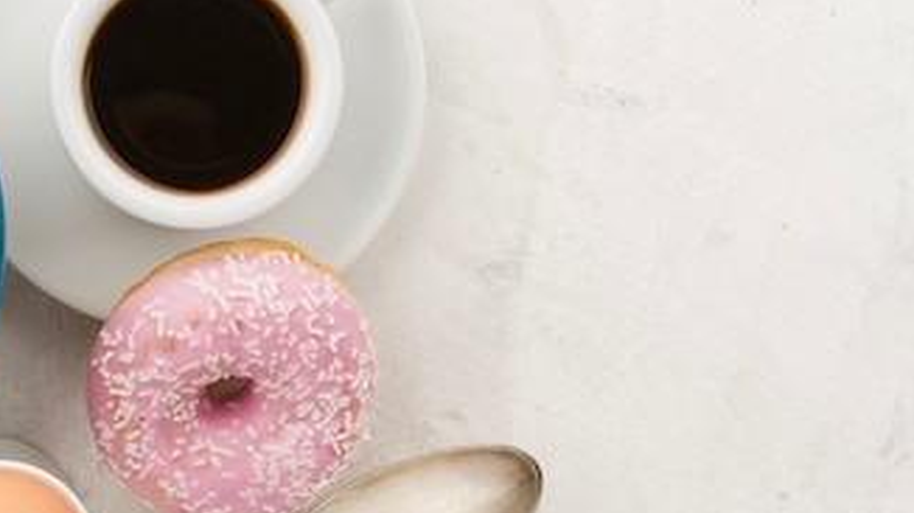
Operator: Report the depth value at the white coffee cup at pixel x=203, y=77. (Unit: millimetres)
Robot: 679
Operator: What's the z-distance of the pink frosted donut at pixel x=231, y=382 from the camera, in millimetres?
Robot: 686
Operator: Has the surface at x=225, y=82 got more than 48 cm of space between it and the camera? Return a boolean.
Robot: True
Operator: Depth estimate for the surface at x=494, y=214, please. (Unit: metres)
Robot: 0.718
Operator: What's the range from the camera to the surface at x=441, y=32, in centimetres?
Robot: 71.3
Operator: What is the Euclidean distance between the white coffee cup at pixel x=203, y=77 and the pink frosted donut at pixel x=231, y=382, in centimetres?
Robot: 7.8
